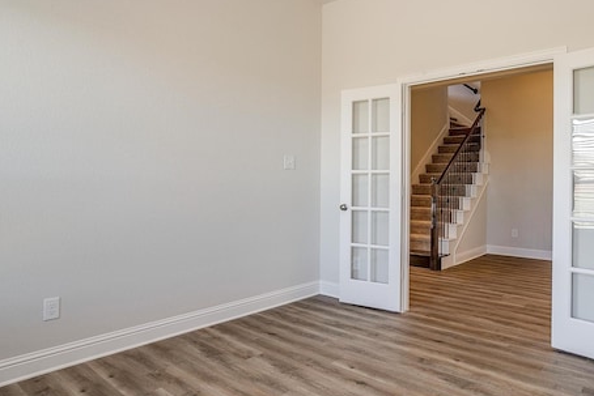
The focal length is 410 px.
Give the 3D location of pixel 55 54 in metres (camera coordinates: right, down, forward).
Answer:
(-1.47, -0.89, 2.57)

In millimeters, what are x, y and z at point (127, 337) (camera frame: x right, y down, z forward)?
(-1177, 975, 2955)

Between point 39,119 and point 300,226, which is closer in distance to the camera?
point 39,119

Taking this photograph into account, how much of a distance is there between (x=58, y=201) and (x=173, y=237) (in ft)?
2.68

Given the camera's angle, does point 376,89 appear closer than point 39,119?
No

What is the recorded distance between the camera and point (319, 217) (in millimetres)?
4324

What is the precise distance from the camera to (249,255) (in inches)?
145

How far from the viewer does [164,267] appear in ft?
10.3

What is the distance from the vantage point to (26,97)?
2479 mm

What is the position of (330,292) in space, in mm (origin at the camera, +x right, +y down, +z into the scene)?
(355, 976, 4244)

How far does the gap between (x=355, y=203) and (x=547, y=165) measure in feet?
13.2

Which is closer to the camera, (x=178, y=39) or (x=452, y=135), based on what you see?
(x=178, y=39)

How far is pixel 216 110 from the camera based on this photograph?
3400mm

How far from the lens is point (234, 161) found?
3.54 meters

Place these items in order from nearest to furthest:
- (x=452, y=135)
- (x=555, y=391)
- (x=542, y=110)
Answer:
(x=555, y=391) → (x=542, y=110) → (x=452, y=135)

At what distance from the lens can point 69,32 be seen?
262 centimetres

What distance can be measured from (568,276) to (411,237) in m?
3.10

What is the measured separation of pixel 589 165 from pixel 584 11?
1.07 metres

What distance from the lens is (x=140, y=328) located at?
3.02 metres

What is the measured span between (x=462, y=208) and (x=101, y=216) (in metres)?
5.01

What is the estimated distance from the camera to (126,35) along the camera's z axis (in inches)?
113

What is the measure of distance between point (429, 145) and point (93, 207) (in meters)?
6.15

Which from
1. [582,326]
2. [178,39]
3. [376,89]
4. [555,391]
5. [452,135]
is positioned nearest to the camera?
[555,391]
